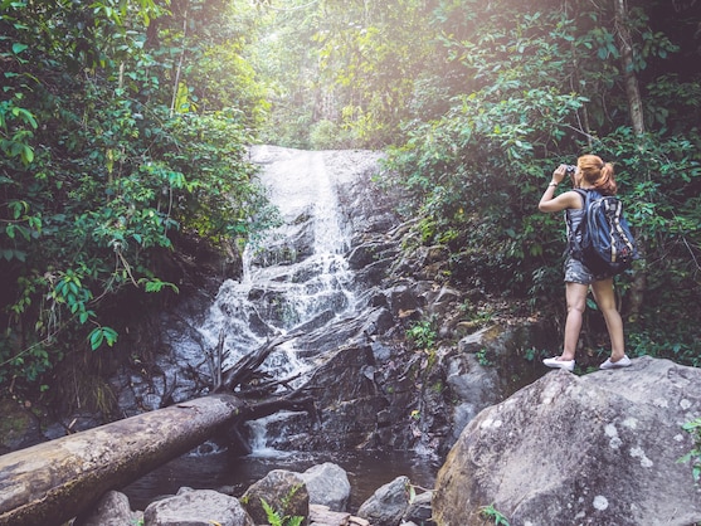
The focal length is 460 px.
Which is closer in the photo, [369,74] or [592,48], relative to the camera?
[592,48]

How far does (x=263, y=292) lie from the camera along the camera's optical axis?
10.2 m

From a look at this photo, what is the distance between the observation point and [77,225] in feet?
18.7

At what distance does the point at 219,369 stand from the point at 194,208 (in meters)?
2.59

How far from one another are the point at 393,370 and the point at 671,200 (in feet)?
15.3

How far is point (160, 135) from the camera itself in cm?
662

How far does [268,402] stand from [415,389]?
236 cm

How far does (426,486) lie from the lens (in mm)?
5092

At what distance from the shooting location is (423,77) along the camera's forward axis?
816 centimetres

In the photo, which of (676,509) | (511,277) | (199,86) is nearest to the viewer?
(676,509)

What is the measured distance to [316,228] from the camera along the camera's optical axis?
1295 cm

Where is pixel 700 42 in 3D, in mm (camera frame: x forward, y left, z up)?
(6856, -5275, 3330)

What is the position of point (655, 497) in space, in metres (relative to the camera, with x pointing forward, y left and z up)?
(2.48, -1.66, -1.28)

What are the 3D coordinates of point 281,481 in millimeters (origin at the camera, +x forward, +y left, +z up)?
(3717, 565, -1783)

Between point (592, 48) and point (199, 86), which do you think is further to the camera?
point (199, 86)

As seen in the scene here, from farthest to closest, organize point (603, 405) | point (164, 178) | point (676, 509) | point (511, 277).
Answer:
point (511, 277), point (164, 178), point (603, 405), point (676, 509)

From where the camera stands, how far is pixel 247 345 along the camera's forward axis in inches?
362

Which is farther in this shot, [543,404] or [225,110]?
[225,110]

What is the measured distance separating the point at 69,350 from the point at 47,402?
83 centimetres

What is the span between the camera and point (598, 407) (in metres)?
2.87

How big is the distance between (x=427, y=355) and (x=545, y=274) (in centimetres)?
226

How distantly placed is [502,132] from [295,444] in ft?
17.6

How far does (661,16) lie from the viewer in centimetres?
717
